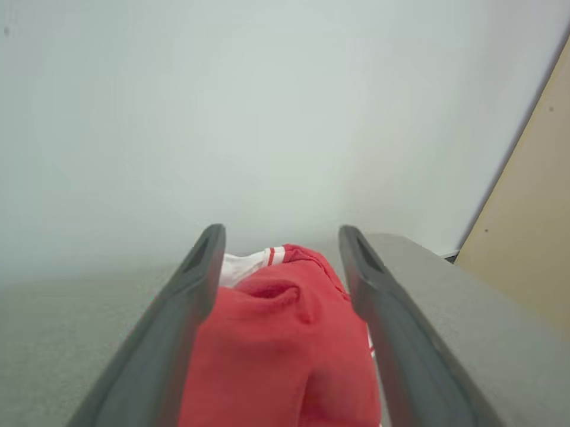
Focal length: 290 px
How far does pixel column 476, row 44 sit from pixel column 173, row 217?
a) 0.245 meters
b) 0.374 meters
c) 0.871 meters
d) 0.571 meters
c
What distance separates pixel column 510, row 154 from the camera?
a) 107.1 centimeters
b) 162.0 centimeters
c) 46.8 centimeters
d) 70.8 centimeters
a
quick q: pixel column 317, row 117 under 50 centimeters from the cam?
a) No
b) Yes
a
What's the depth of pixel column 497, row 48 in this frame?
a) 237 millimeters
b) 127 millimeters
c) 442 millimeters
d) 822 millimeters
d
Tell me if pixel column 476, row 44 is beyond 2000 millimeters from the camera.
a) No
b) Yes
a
